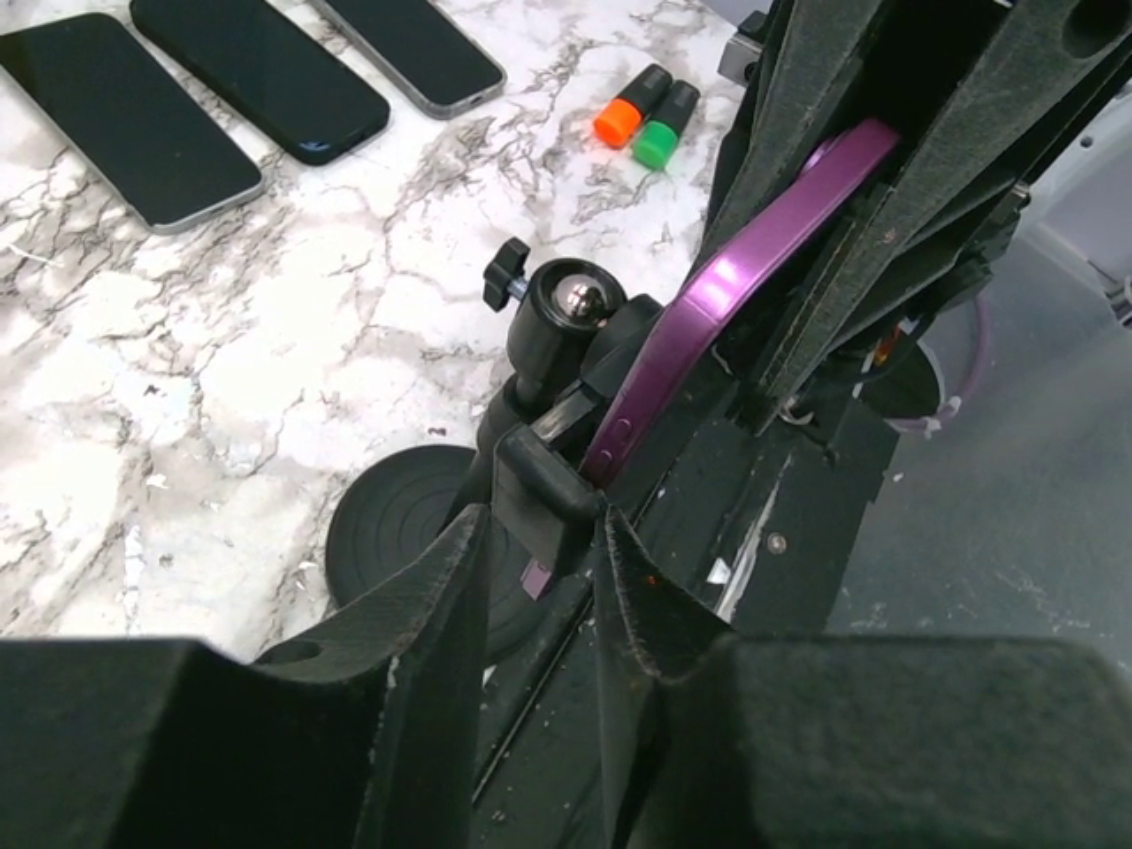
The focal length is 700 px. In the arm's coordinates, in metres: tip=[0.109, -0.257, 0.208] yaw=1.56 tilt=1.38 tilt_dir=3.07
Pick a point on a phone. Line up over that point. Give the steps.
Phone: pixel (237, 45)
Going straight down, the gripper lands at: (540, 520)
Gap right in the image ~ -0.153 m
Gap up in the image ~ 0.355 m
Image right, in the arm's axes = (cos(yaw), sin(yaw)) = (cos(1.56), sin(1.56)) = (0.011, 1.000)
Image up, in the arm's axes = (-sin(yaw), cos(yaw)) = (-1.000, 0.011)
Move = gap right * image right + gap up * image up = -0.153 * (0.011, 1.000) + 0.355 * (-1.000, 0.011) = (-0.357, -0.149) m
New position = tip + move = (0.109, -0.257) + (-0.357, -0.149) = (-0.248, -0.406) m
Distance to move = sqrt((-0.357)**2 + (-0.149)**2) = 0.387 m
Lined up before the move (within 0.02 m)? 0.387 >= 0.02, so no
